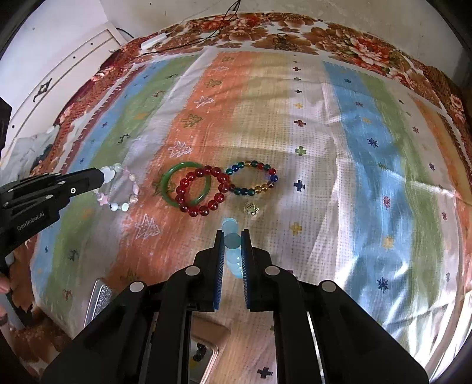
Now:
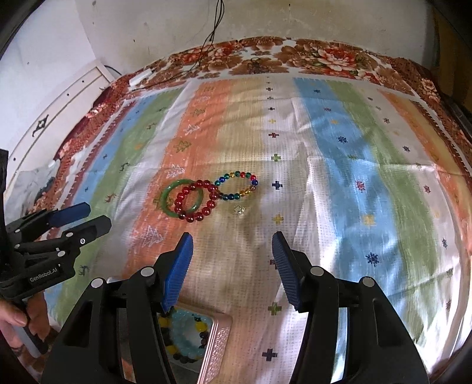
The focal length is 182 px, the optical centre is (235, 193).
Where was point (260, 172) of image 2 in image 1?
[280, 166]
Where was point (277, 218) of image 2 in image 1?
[295, 226]
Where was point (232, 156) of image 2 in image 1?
[250, 142]
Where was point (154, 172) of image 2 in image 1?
[156, 148]
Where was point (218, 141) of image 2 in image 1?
[234, 121]
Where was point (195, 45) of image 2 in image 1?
[216, 12]
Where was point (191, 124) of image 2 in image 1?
[204, 96]
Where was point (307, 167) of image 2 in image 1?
[335, 170]
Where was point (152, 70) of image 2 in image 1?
[167, 34]
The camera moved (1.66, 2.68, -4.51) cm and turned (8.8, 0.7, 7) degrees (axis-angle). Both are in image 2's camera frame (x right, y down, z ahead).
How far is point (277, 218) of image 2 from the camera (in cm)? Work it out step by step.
Match in image 1: (295, 226)
Lens distortion: small
With the camera's turn undone = (295, 226) rotated by (-8.8, -0.7, -7) degrees = (300, 248)
Parallax in y = 248 - 218 = 30 px
Pixels from centre = 248 - 193 = 55 px
Depth = (focal length * move down - pixels from centre * move ahead) / parallax = (182 * 2.68 - 55 * (-4.51)) / 30 = (487.76 - (-248.05)) / 30 = 735.81 / 30 = 24.5 cm
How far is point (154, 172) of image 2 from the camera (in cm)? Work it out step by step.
Match in image 1: (156, 148)
Lens distortion: too large to triangulate
Depth: about 33.8 cm
